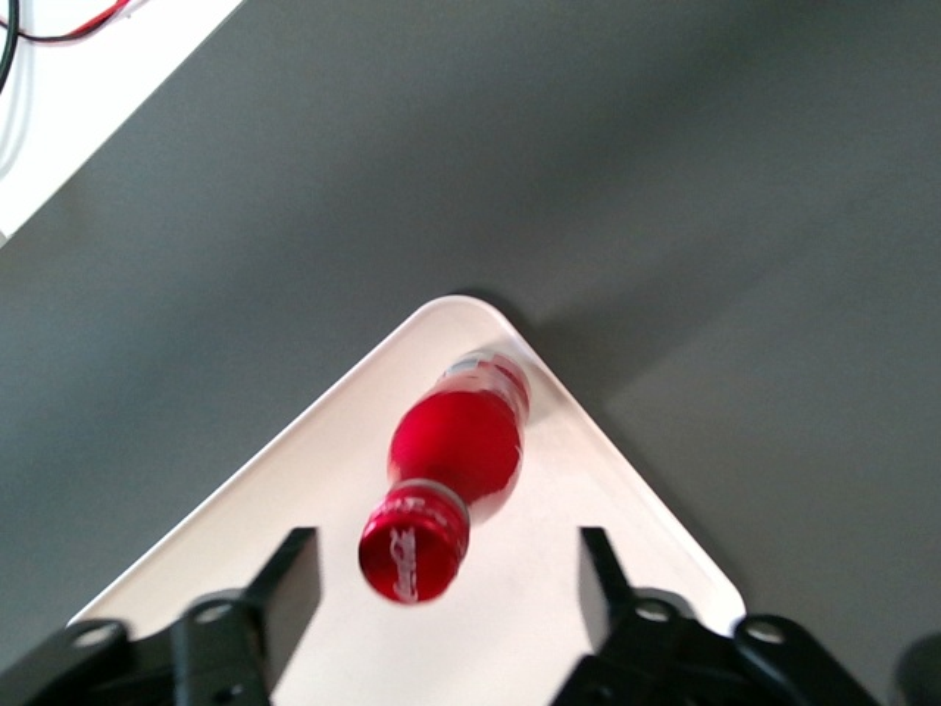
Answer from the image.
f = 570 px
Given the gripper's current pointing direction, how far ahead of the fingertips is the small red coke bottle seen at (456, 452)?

31 mm in the pointing direction.

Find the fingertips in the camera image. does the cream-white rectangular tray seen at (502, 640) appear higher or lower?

In the camera image, the cream-white rectangular tray seen at (502, 640) appears lower than the fingertips.

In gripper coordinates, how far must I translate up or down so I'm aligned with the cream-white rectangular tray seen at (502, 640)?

Move the gripper 140 mm down.

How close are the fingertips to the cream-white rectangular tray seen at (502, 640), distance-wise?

About 217 mm straight-line.

